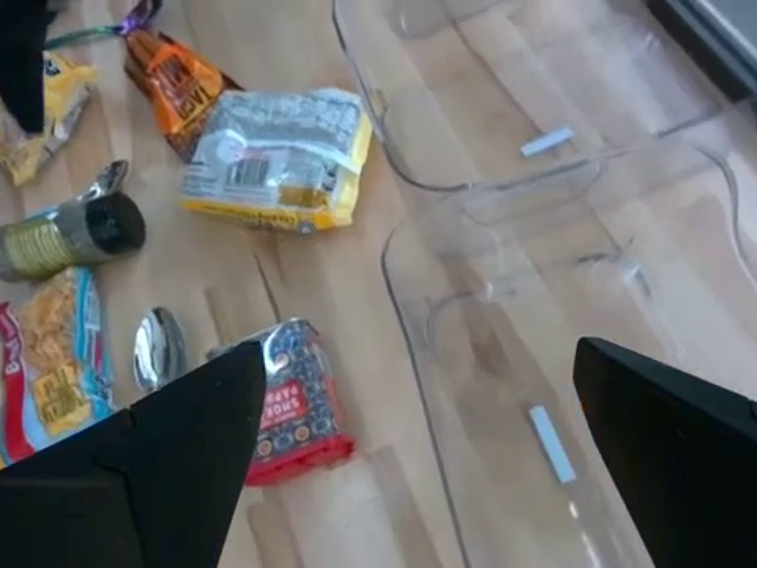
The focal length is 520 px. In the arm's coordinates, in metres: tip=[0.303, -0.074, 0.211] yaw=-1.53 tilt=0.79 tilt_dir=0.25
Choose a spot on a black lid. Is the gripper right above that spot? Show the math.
Black lid: at (114, 220)
Going straight down, the gripper lands at: (476, 454)
Error right in the image ≈ -0.245 m
Error up in the image ≈ 0.160 m
Image right, in the arm's axes = (cos(yaw), sin(yaw)) = (cos(-1.53), sin(-1.53)) = (0.041, -0.999)
Image up, in the arm's axes = (-sin(yaw), cos(yaw)) = (0.999, 0.041)
Move = error right × image right + error up × image up = -0.245 × (0.041, -0.999) + 0.160 × (0.999, 0.041) = (0.150, 0.251) m
Target = tip + move = (0.303, -0.074) + (0.150, 0.251) = (0.453, 0.177) m
Distance to move = √(0.150² + 0.251²) = 0.292 m
Lined up (within 0.02 m)? 0.292 ≥ 0.02, so no
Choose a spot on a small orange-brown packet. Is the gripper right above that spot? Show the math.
Small orange-brown packet: at (182, 81)
Going straight down, the gripper lands at: (476, 454)
Error right in the image ≈ -0.225 m
Error up in the image ≈ 0.302 m
Image right, in the arm's axes = (cos(yaw), sin(yaw)) = (cos(-1.53), sin(-1.53)) = (0.041, -0.999)
Image up, in the arm's axes = (-sin(yaw), cos(yaw)) = (0.999, 0.041)
Move = error right × image right + error up × image up = -0.225 × (0.041, -0.999) + 0.302 × (0.999, 0.041) = (0.292, 0.237) m
Target = tip + move = (0.303, -0.074) + (0.292, 0.237) = (0.595, 0.163) m
Distance to move = √(0.292² + 0.237²) = 0.376 m
Lined up (within 0.02 m)? 0.376 ≥ 0.02, so no
